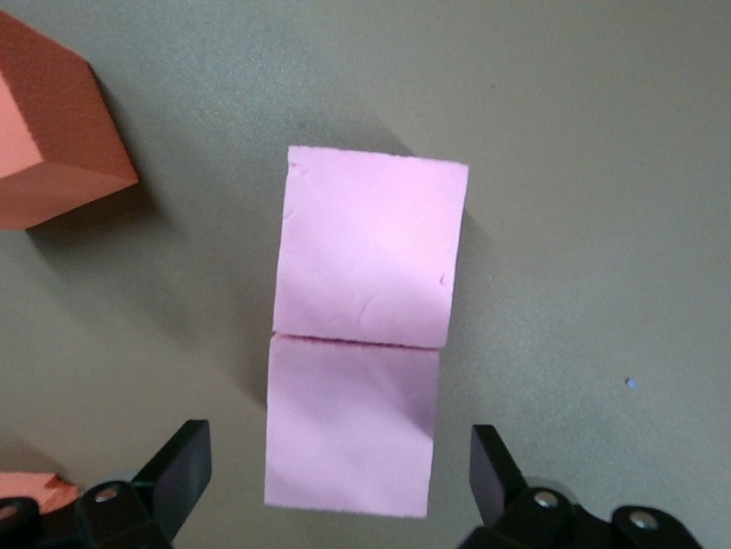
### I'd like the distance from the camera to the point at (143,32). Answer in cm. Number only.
19.8

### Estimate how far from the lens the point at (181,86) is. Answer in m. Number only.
0.200

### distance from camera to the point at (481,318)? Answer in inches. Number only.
8.3

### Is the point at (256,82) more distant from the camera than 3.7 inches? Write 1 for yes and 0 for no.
1

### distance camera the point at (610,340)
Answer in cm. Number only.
21.2

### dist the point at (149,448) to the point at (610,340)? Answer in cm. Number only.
23.4

